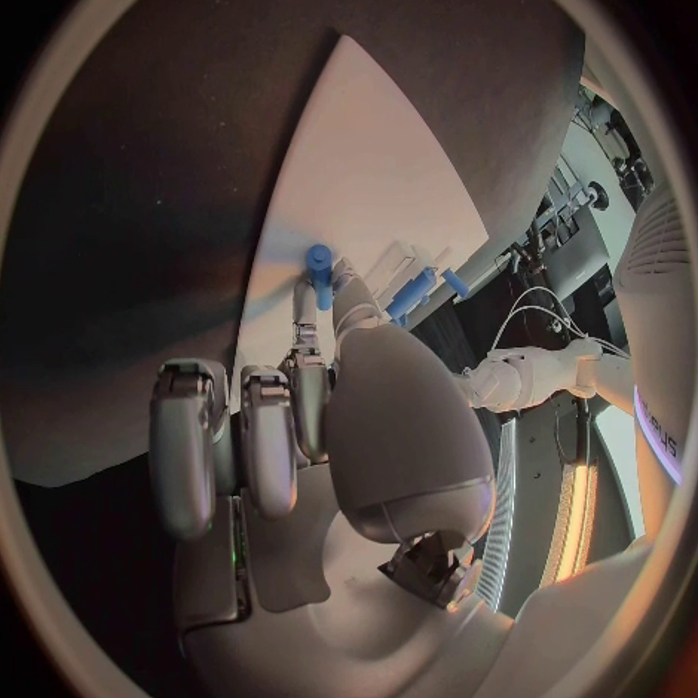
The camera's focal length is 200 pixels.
depth at pixel (380, 168) = 8 centimeters.
the board at (364, 168) → the peg at (318, 260) length = 5 centimeters.
the peg at (318, 260) depth estimate = 10 centimeters.
larger camera distance pixel (262, 186) or pixel (178, 333) = Pixel (178, 333).
the board at (364, 168) distance from lens = 8 centimeters.
camera range to pixel (363, 175) = 8 centimeters.
